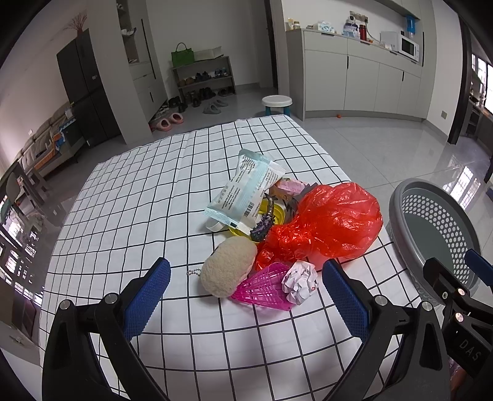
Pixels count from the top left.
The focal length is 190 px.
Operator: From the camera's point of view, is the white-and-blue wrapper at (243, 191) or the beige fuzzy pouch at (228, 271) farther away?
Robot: the white-and-blue wrapper
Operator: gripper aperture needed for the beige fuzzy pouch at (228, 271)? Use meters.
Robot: roughly 0.042 m
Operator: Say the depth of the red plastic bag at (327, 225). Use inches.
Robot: roughly 7.3 in
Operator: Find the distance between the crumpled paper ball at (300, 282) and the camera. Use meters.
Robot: roughly 0.174 m
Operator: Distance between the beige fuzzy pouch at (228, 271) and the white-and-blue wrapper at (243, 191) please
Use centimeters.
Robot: roughly 10.6 cm
